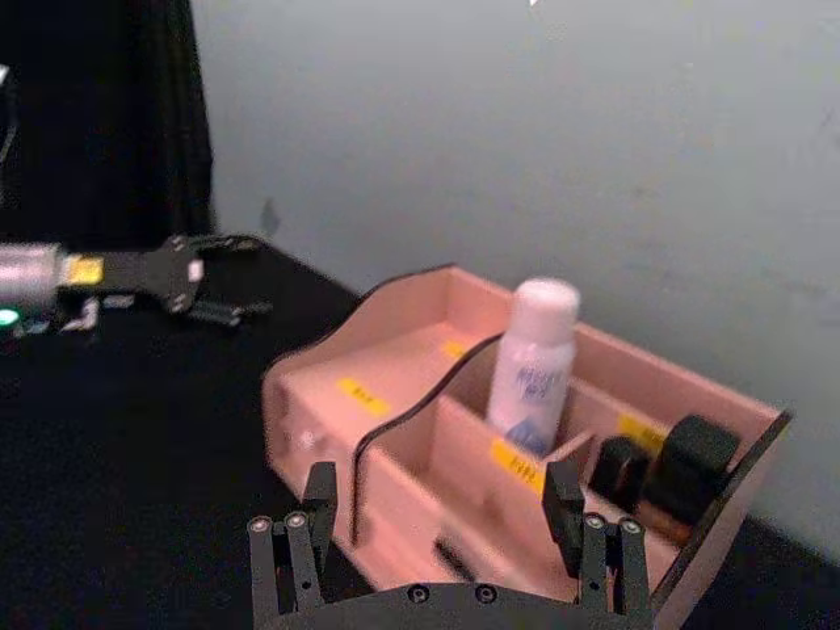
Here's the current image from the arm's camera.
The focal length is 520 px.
[request] Ignore everything else; how wide is the bottle? I need it in mm.
[reply] 41
[request] Give me a length estimate for the bottle. I need it in mm.
[reply] 100
[request] What depth does the camera see the bottle at? I need it in mm.
[reply] 286
